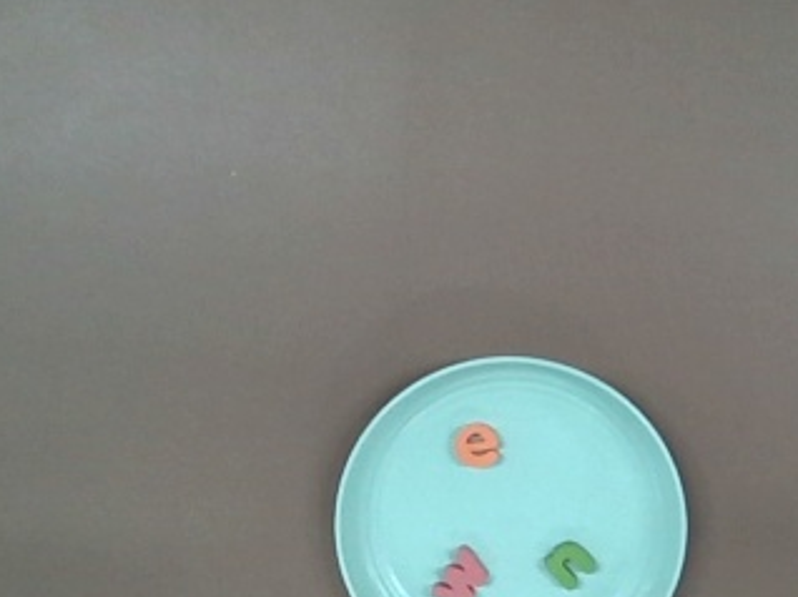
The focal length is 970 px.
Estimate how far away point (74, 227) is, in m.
0.55
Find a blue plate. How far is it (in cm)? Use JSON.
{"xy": [585, 485], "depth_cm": 56.3}
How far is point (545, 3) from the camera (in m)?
0.53
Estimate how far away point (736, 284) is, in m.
0.55
